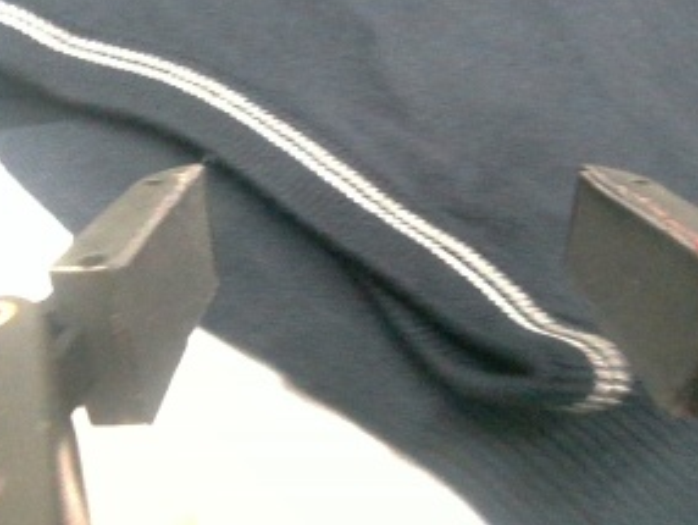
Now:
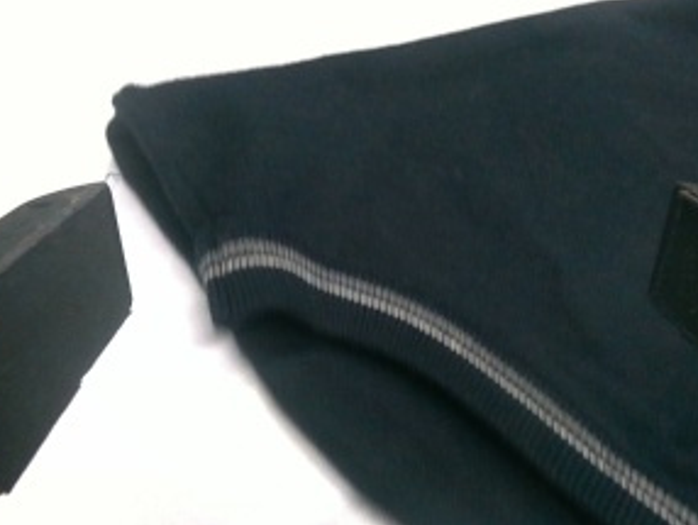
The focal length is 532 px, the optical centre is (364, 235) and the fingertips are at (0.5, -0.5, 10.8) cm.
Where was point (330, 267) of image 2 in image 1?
[79, 33]
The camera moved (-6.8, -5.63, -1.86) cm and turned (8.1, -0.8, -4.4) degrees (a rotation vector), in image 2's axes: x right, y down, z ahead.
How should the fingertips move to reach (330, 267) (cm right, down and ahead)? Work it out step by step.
Same point in image 1: (79, 33)
Lens distortion: small
Without the rotation = (79, 33) rotated by (-8.1, 0.8, 4.4) degrees = (113, 97)
Disparity in x = 113 - 330 = -217 px
Pixels from centre = 113 - 364 = -251 px
Depth = (focal length * move right - pixels from centre * move ahead) / disparity = (532 * (-6.8) - (-251) * (-1.86)) / (-217) = (-3617.6 - 466.86) / (-217) = -4084.46 / (-217) = 18.8 cm
Right of the camera = (x - centre x) * depth / focal length = (330 - 364) * 18.8 / 532 = -1.2 cm
Down from the camera = (y - centre y) * depth / focal length = (267 - 235) * 18.8 / 532 = 1.1 cm
From the fingertips = (right, down, depth) - fingertips = (-1.2, 1.1, 18.8) - (0.5, -0.5, 10.8) = (-1.7, 1.6, 8.0) cm
Between the fingers? no
